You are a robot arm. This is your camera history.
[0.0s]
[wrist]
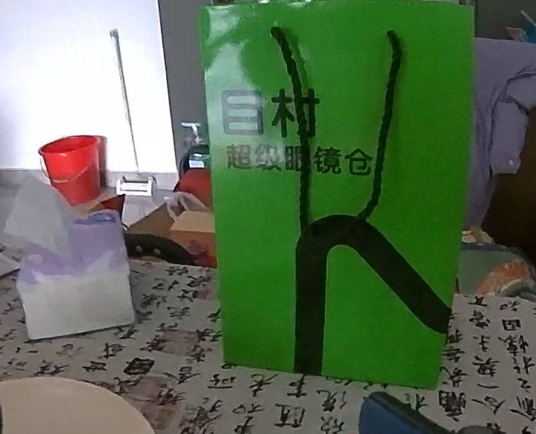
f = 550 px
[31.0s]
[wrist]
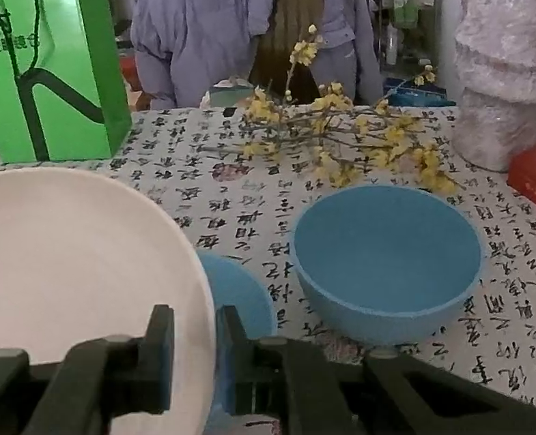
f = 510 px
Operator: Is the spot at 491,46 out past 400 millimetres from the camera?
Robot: yes
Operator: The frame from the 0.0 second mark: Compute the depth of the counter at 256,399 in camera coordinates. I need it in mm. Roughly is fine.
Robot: 411
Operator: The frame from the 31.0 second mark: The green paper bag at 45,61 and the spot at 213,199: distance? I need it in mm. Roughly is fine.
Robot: 283
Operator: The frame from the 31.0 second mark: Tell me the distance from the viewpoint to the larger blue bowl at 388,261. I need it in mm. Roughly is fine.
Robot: 453
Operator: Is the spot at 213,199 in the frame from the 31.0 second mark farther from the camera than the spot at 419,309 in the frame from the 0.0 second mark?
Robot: yes
